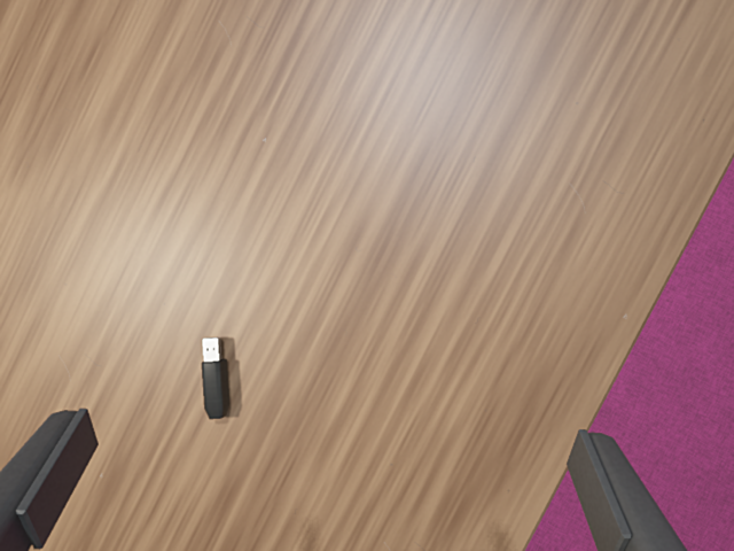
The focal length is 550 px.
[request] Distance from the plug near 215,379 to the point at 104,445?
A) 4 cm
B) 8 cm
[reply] B
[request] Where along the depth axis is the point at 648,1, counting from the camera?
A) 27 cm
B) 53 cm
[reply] A
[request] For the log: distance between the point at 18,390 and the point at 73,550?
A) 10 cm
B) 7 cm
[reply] A
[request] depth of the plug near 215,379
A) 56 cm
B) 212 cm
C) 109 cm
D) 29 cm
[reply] D
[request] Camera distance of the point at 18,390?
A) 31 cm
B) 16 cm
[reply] A
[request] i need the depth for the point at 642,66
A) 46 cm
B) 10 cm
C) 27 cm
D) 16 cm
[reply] C
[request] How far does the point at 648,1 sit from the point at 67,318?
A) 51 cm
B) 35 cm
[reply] B
